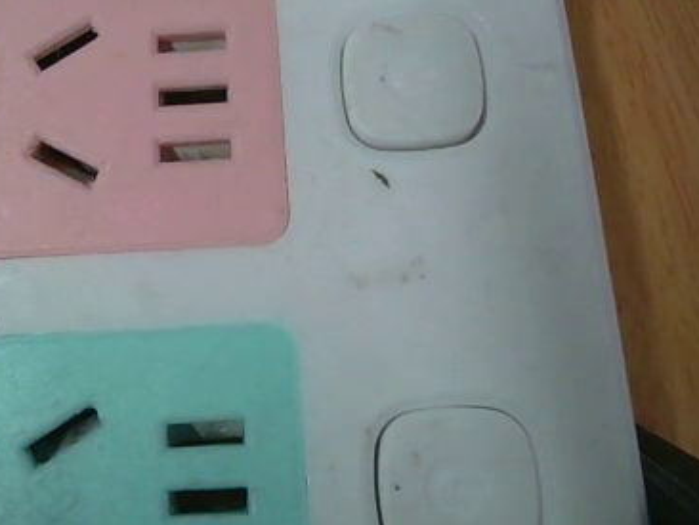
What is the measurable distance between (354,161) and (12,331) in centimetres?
3.9

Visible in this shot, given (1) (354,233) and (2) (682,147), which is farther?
(2) (682,147)

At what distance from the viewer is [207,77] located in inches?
3.12

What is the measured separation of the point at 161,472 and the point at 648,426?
6.7cm

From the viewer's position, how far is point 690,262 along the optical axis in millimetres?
111

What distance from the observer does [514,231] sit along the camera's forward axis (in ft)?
0.260

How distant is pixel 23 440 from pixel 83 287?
0.016 m

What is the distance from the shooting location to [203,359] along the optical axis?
75mm

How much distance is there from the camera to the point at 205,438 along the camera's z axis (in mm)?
74

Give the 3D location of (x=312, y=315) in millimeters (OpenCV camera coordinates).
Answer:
(-4, 5, 76)

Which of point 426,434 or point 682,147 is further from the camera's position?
point 682,147

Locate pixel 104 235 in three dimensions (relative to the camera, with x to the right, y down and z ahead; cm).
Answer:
(-2.5, -0.3, 7.6)

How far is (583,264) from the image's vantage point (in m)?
0.079

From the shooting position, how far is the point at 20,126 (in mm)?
77

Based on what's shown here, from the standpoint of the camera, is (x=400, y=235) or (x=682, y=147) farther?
(x=682, y=147)

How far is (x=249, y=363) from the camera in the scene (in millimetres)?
75

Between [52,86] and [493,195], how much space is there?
0.160 feet

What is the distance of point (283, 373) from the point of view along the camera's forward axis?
0.247 ft

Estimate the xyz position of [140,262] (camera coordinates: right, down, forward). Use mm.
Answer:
(-22, 0, 76)
